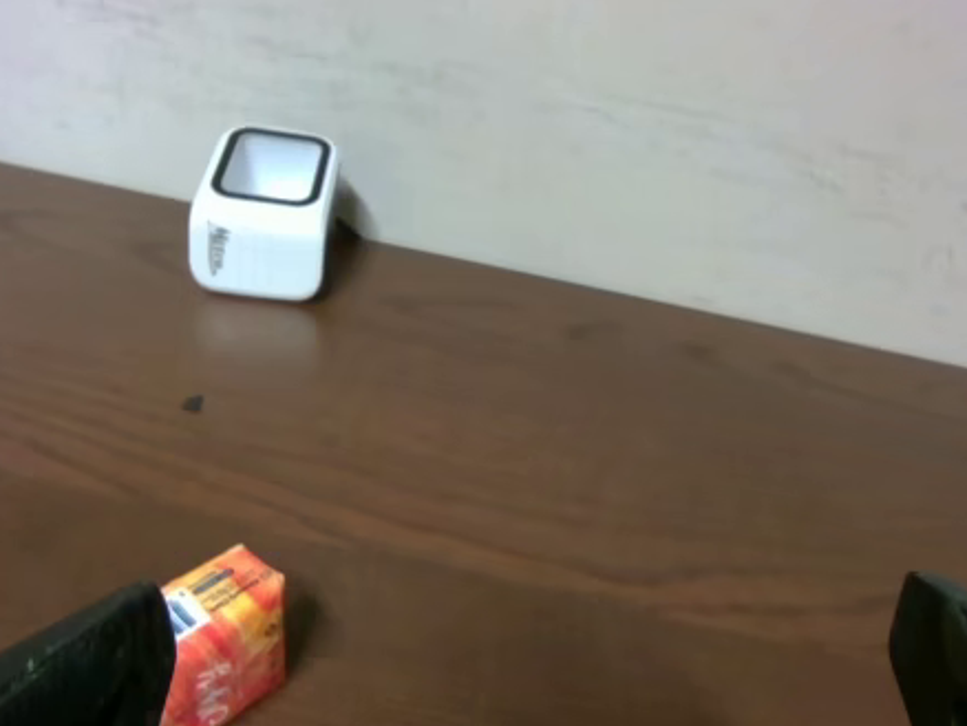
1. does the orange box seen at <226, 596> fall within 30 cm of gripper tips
Yes.
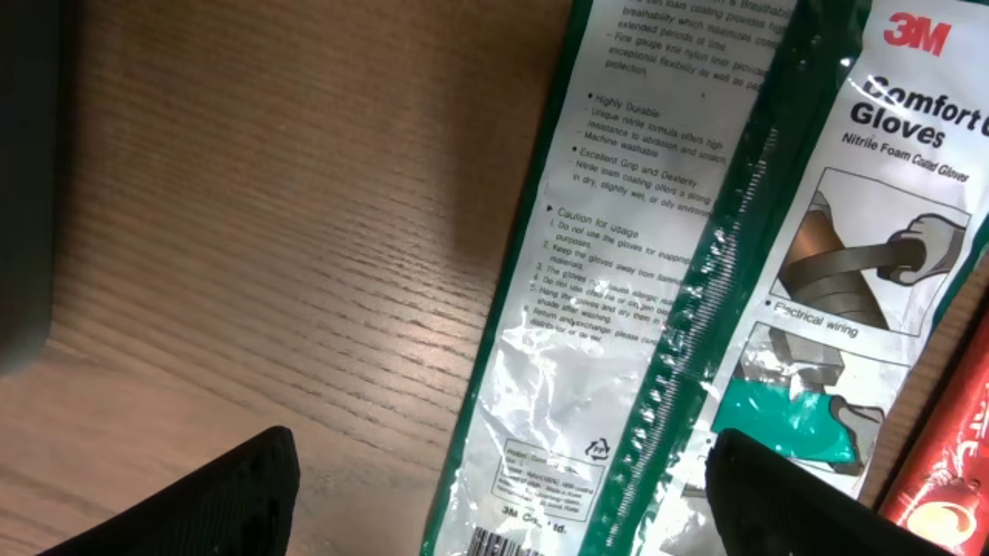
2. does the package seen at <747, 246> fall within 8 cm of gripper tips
No.
